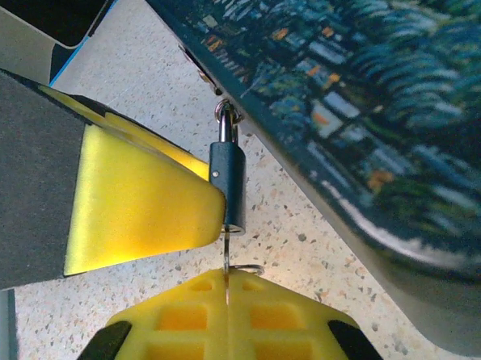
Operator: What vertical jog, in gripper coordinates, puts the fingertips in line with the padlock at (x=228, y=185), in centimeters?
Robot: 3 up
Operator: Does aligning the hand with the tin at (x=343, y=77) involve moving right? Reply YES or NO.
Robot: YES.
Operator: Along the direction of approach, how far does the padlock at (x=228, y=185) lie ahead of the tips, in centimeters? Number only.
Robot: 1
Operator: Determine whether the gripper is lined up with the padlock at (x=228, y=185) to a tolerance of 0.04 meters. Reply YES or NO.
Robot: YES.
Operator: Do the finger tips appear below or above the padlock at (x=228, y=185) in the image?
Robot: Below.
